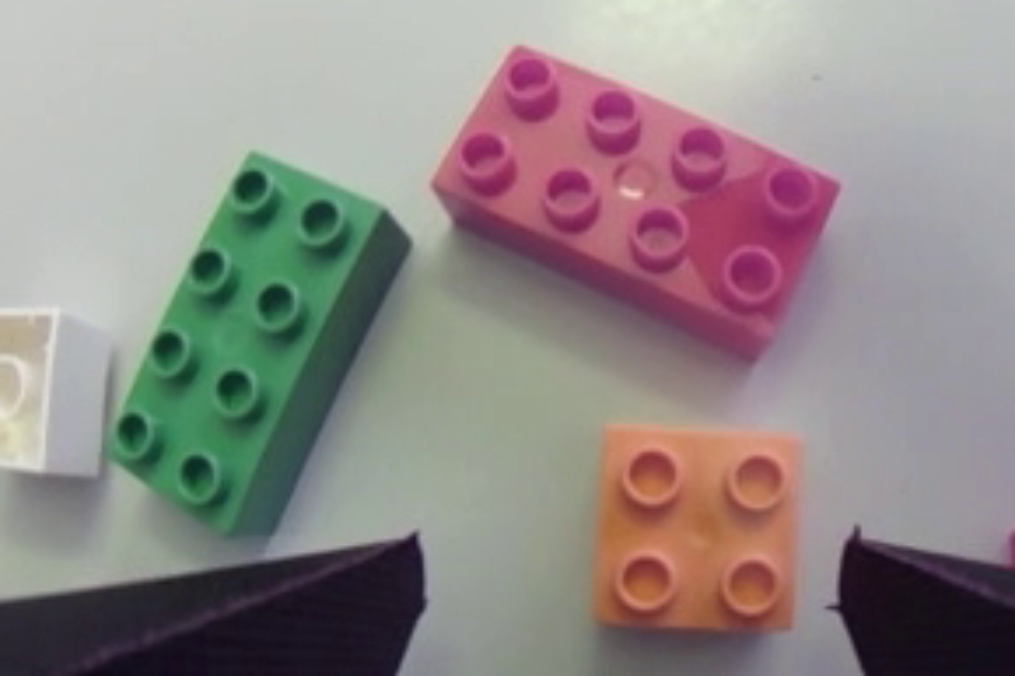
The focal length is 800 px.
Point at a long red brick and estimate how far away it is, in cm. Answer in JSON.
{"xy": [635, 197], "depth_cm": 12.9}
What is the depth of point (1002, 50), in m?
0.154
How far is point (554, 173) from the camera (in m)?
0.127
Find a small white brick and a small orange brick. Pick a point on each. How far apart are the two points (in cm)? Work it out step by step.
Small white brick: at (12, 383), depth ~ 12.3 cm
Small orange brick: at (698, 523), depth ~ 11.8 cm
Difference across the image ~ 13.3 cm
Depth difference = 12.3 - 11.8 = 0.5 cm
Distance = sqrt(difference across the image**2 + depth difference**2) = sqrt(13.3**2 + 0.5**2) = 13.3 cm
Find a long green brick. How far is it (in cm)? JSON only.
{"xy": [260, 338], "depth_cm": 12.5}
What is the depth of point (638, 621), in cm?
11.6
